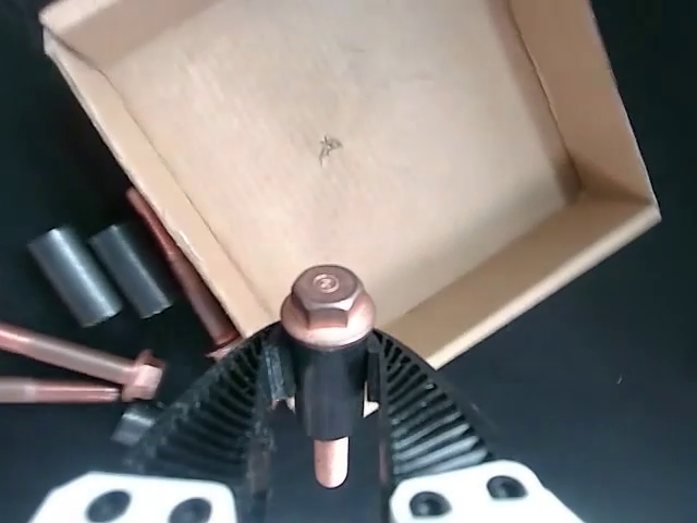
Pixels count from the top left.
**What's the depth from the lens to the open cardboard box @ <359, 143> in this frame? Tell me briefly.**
0.207 m, roughly.

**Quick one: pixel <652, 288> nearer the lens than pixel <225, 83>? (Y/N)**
N

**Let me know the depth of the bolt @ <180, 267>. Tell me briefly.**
Close to 0.189 m.

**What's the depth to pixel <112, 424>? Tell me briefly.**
It's about 0.209 m away.

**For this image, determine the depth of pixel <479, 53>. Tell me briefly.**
0.211 m, roughly.

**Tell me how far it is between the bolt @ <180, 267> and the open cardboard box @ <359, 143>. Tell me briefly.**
approx 0.088 m

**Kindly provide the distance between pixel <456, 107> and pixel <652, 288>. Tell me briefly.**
Best guess: 0.142 m.

